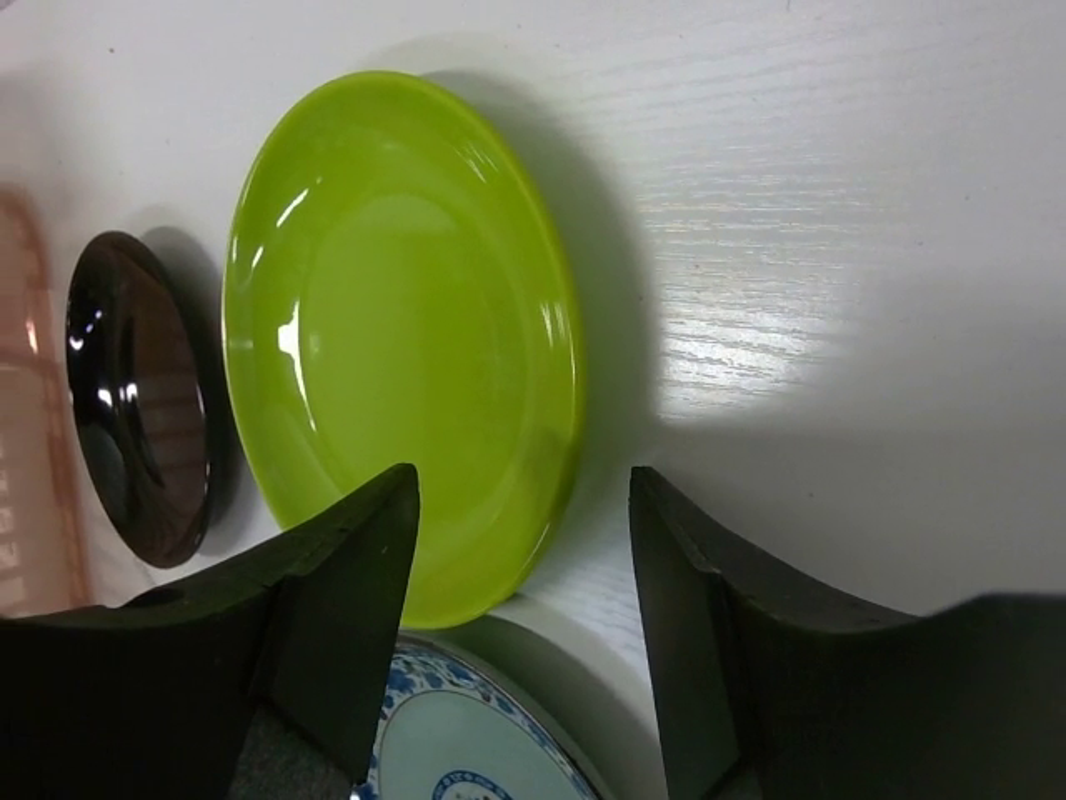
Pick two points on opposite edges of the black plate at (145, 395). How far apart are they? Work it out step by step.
Physical size ≈ 14.2 cm
Edges: (121, 233), (174, 566)
Size in the image = √((174 - 121)² + (566 - 233)²) = 337 px
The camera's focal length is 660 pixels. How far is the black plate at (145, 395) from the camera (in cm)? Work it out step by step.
Distance = focal length · physical size / size in the image = 660 · 14.2 / 337 = 27.8 cm
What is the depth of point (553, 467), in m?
0.148
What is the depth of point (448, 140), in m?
0.156
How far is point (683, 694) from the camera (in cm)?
9.0
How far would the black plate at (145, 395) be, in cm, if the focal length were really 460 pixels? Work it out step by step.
Distance = focal length · physical size / size in the image = 460 · 14.2 / 337 = 19.4 cm
